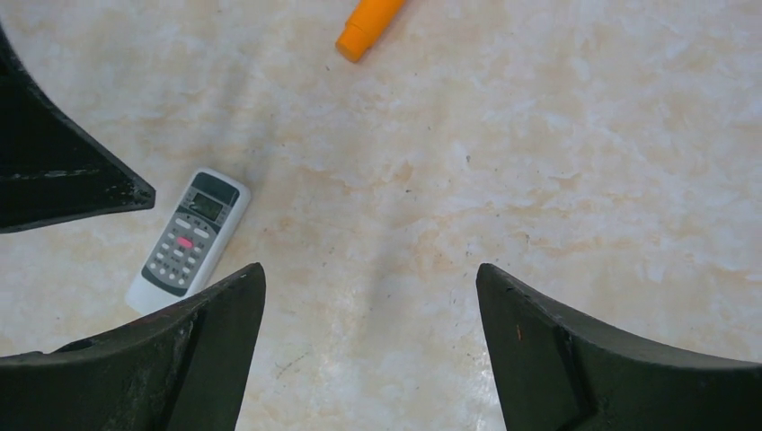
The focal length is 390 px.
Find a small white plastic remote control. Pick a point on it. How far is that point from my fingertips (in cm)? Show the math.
Where the fingertips would meet: at (370, 271), depth: about 14.9 cm
Small white plastic remote control: at (175, 271), depth: about 32.2 cm
Forward = object depth - fingertip depth = 32.2 - 14.9 = 17.3 cm
Right of the fingertips: about -16.7 cm
Down from the fingertips: about 2.4 cm
Straight-line distance = sqrt(forward^2 + right^2 + down^2) = sqrt(17.3^2 + (-16.7)^2 + 2.4^2) = 24.2 cm
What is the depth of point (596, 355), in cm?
7.0
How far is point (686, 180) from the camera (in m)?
0.327
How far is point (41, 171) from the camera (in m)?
0.174
